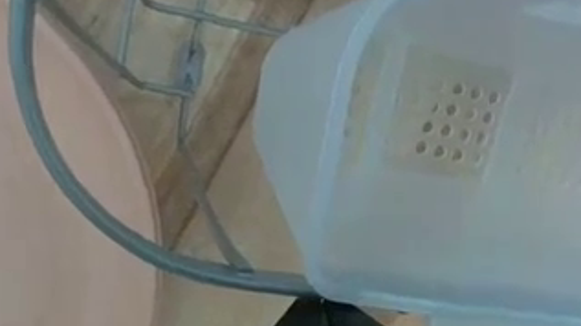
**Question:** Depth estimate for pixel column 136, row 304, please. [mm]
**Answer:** 217

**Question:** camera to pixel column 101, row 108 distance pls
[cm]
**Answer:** 21.3

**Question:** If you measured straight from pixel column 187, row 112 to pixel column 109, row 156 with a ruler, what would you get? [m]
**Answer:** 0.035

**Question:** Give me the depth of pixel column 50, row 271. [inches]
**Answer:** 8.4

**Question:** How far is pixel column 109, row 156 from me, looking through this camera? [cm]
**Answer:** 21.5

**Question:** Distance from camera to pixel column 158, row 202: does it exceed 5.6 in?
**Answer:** Yep.

